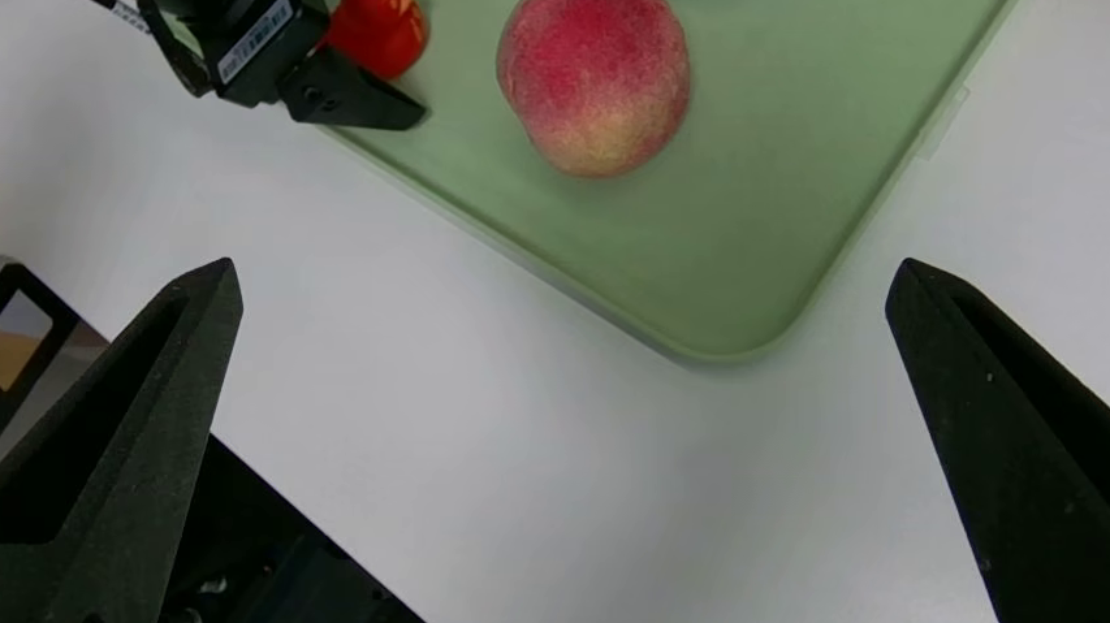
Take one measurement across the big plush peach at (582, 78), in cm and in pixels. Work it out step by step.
Physical span ≈ 6.6 cm
Edge pixels: (518, 116), (678, 22)
Span in pixels = √((678 − 518)² + (116 − 22)²) = 186 px
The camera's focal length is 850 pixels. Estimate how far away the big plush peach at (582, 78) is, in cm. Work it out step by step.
Depth = focal length × physical span / span in pixels = 850 × 6.6 / 186 = 30.2 cm
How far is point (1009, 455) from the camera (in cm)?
8.5
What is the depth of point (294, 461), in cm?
36.8
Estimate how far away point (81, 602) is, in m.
0.073
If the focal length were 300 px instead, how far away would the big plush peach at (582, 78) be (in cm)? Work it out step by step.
Depth = focal length × physical span / span in pixels = 300 × 6.6 / 186 = 10.6 cm
